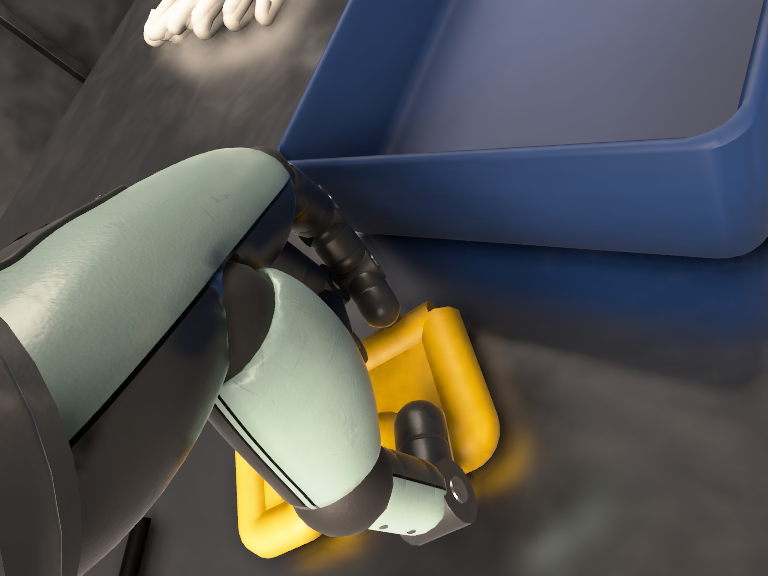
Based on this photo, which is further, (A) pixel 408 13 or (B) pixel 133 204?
(A) pixel 408 13

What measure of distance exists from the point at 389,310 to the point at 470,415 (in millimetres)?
45

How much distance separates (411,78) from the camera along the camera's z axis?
26.2cm

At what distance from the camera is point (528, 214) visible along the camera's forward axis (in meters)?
0.166

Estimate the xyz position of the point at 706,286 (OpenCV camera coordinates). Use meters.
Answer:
(0.091, 0.000, 0.152)

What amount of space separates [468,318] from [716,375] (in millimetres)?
78

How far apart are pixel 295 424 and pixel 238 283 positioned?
2.6 cm

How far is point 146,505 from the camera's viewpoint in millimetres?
70

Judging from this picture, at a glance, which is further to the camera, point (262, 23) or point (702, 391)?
point (262, 23)

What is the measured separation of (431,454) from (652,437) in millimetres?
60

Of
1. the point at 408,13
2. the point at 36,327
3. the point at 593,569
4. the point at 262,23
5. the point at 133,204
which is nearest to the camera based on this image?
the point at 36,327

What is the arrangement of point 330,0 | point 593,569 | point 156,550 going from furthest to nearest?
point 330,0, point 156,550, point 593,569

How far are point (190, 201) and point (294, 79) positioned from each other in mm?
284

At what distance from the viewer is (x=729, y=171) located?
117mm

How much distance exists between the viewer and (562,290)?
17.7cm

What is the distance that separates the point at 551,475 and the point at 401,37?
0.204 meters

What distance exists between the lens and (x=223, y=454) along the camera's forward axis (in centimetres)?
23.6

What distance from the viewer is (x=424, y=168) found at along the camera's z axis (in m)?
0.163

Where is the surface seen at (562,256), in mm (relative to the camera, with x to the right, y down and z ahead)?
(61, -11, 182)

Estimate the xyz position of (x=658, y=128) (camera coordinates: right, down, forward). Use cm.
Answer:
(9.0, -5.2, 17.6)

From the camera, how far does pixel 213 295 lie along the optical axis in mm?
81

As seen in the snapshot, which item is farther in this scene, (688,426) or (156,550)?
(156,550)

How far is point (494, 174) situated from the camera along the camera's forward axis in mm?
151
